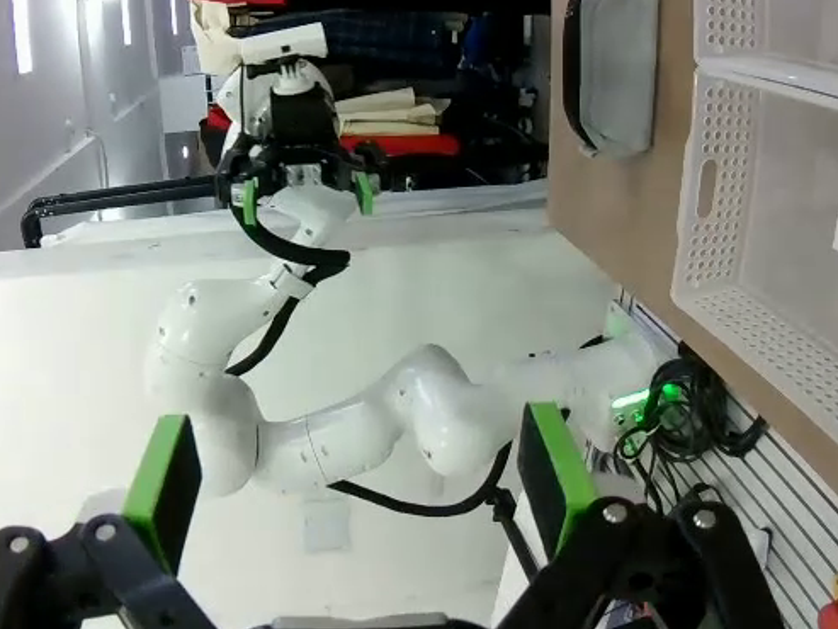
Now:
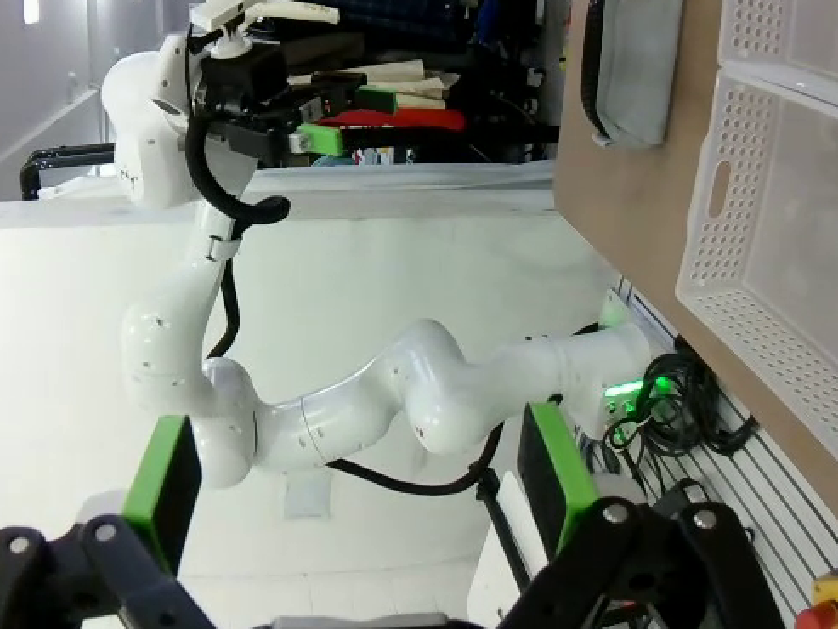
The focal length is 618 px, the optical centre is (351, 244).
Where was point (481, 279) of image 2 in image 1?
[486, 302]
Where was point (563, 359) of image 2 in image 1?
[568, 373]
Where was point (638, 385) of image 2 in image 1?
[645, 393]
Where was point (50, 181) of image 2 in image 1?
[51, 228]
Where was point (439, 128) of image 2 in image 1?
[434, 154]
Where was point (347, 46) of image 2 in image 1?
[336, 79]
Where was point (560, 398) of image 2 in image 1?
[568, 412]
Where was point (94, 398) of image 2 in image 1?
[106, 442]
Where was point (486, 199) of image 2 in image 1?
[486, 222]
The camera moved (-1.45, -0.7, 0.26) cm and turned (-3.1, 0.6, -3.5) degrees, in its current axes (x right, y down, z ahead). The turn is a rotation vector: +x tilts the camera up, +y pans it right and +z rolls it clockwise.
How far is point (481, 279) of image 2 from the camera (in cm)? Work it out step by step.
In image 1: (486, 302)
Lens distortion: small
Without the rotation = (486, 302) rotated by (3.1, -0.6, 3.5) degrees = (476, 276)
Parallax in x = 476 - 481 = -5 px, too small to triangulate
Depth by eye ≈ 198.5 cm
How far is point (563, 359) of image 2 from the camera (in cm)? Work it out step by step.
In image 1: (568, 373)
Lens distortion: too large to triangulate
Depth by eye ≈ 86.2 cm
